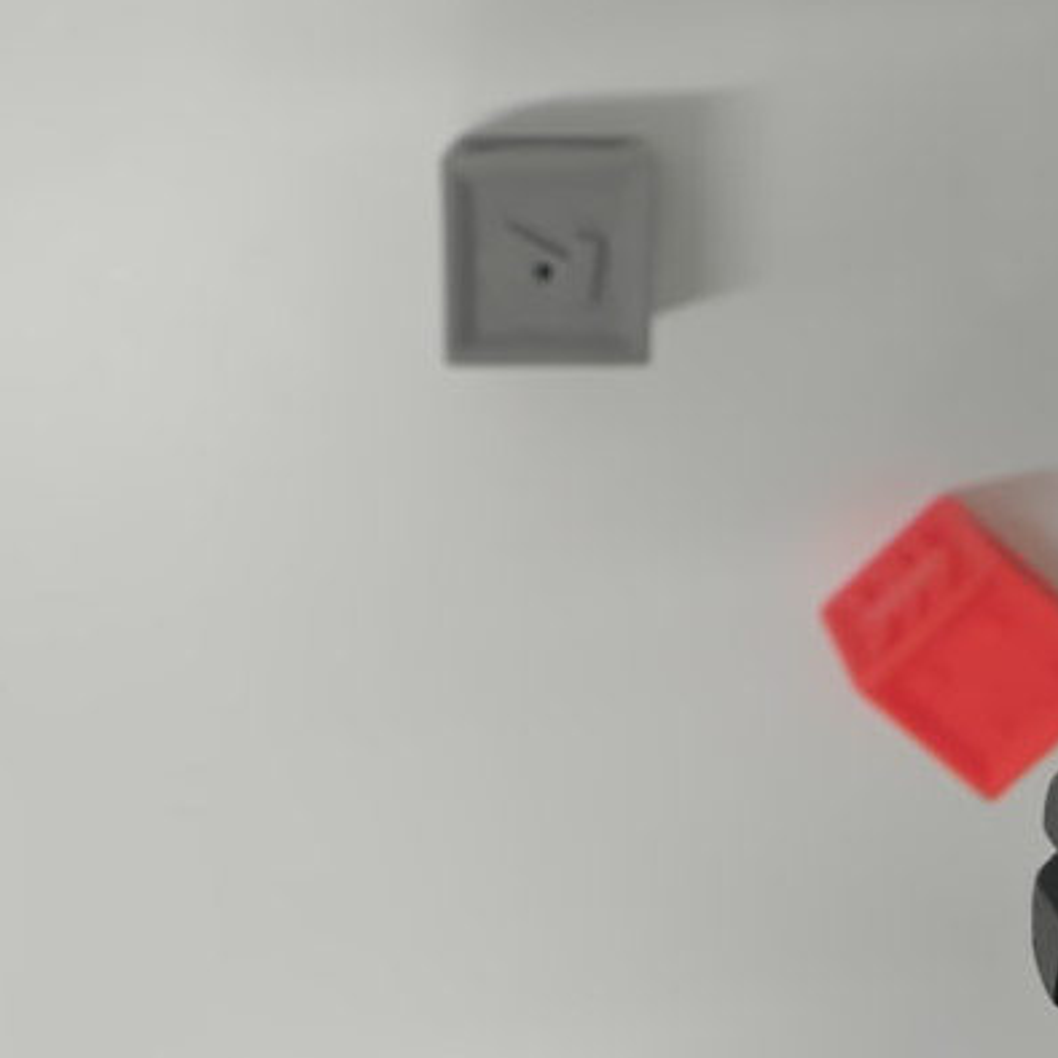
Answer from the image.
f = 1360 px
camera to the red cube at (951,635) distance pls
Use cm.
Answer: 38.2 cm
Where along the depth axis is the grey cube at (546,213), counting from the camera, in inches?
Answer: 13.7 in
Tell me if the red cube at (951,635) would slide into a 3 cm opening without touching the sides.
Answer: no
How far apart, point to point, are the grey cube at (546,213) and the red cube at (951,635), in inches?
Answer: 6.4 in
